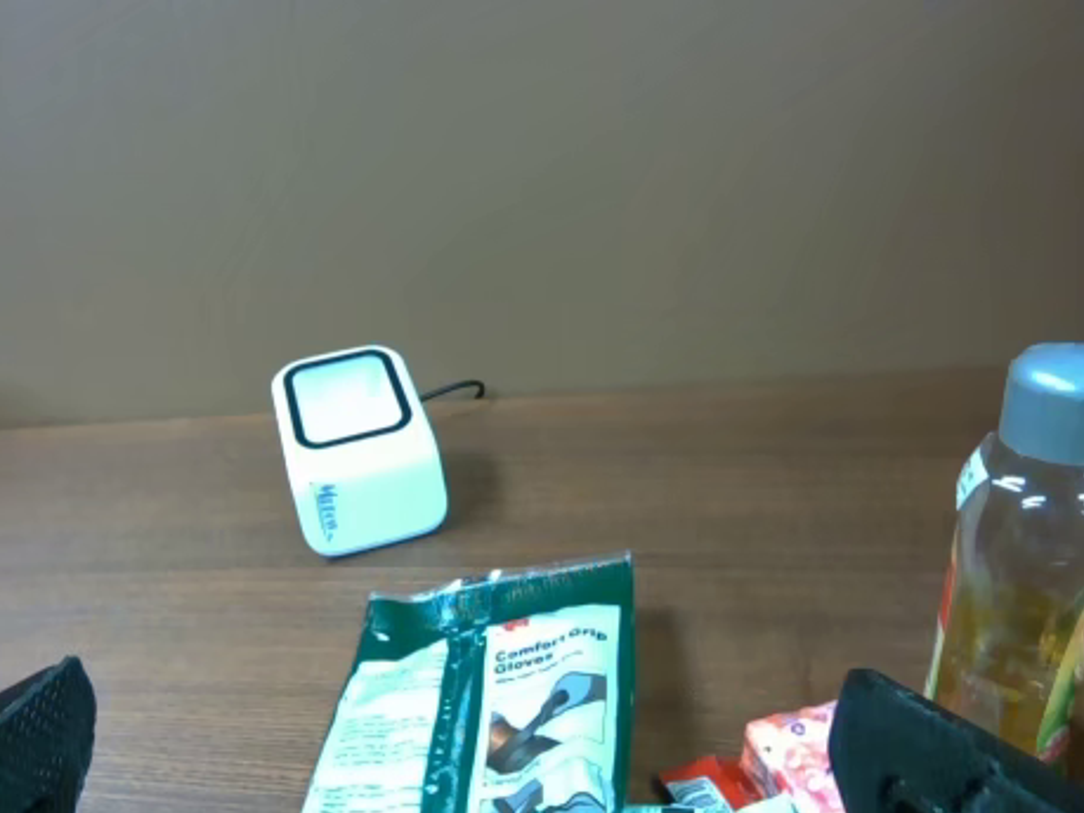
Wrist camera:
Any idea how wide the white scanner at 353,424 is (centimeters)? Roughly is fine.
about 9 cm
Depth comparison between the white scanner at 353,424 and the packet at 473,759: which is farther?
the white scanner
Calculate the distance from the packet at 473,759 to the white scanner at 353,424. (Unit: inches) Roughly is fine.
about 9 in
